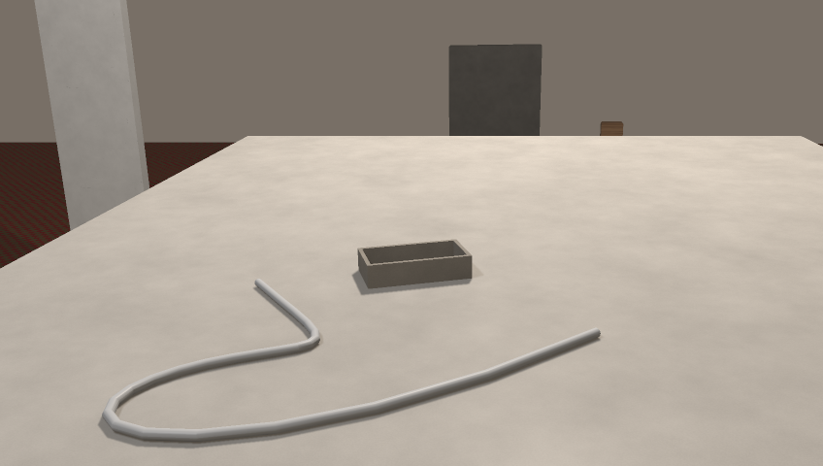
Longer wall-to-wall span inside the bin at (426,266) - 3 in
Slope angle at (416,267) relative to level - 90°
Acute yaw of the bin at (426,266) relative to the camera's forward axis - 77°
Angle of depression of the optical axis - 17°
